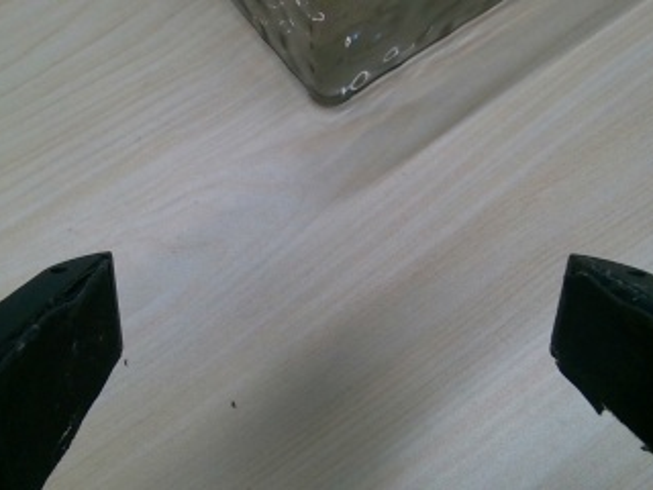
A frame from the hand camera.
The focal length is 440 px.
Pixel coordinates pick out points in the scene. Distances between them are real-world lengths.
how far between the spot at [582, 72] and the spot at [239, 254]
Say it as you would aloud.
one hundred sixty-one millimetres
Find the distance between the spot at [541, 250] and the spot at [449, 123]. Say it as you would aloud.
sixty-one millimetres
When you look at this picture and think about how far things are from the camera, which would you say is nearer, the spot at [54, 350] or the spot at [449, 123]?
the spot at [54, 350]
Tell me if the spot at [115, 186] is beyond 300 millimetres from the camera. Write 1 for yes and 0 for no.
0
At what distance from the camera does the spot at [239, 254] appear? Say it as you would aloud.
one hundred sixty-six millimetres
